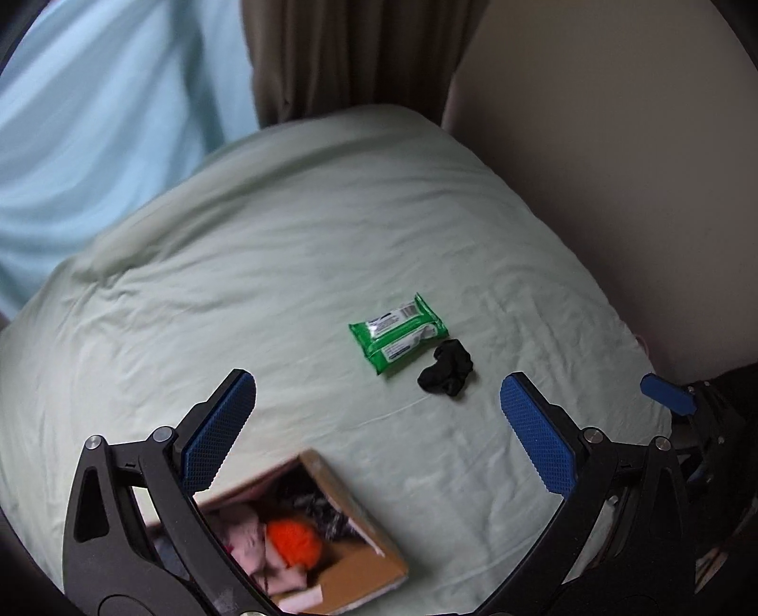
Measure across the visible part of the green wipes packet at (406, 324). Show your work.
True size: about 10.5 cm
Endpoints: (362, 350), (432, 311)
Apparent size = sqrt((432 - 362)^2 + (350 - 311)^2) = 80 px
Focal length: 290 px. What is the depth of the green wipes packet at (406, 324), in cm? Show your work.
Distance from the camera = focal length * true size / apparent size = 290 * 10.5 / 80 = 38.1 cm
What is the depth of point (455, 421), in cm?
33.1
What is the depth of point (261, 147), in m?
0.47
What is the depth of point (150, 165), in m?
0.53
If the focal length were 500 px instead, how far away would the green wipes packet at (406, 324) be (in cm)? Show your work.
Distance from the camera = focal length * true size / apparent size = 500 * 10.5 / 80 = 65.6 cm
